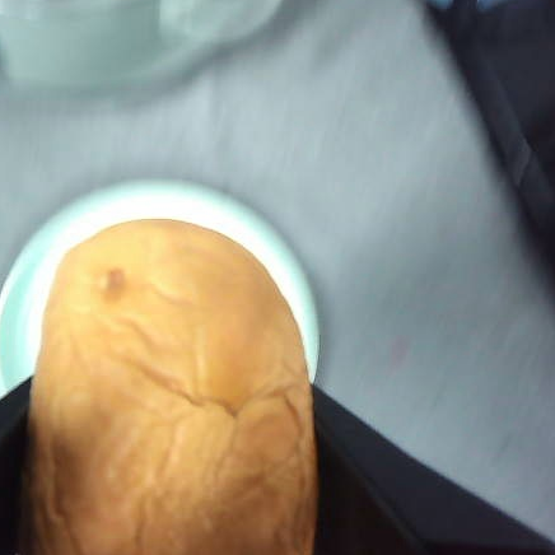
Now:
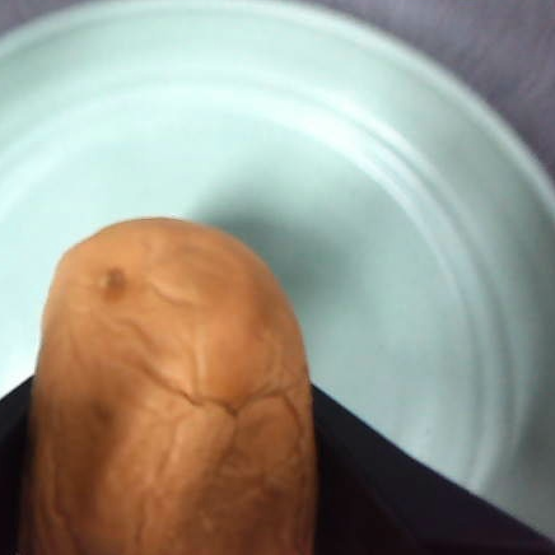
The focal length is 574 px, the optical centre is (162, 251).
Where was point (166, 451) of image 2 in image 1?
moved
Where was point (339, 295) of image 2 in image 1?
hidden
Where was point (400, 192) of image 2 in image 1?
hidden
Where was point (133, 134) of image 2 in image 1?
hidden
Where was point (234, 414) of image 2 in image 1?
moved
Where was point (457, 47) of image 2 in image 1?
[303, 255]
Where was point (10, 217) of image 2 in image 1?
hidden
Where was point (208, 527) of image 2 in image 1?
moved
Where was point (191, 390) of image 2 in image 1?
moved
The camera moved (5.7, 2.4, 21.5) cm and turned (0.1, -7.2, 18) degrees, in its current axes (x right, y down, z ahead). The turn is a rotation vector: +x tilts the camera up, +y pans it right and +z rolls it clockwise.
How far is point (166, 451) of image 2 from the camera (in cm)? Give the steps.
Same point in image 1: it moved, so can't triangulate
Estimated depth ≈ 7.6 cm
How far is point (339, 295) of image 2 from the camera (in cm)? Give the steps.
Same point in image 1: hidden, so can't triangulate
Estimated depth ≈ 15.3 cm
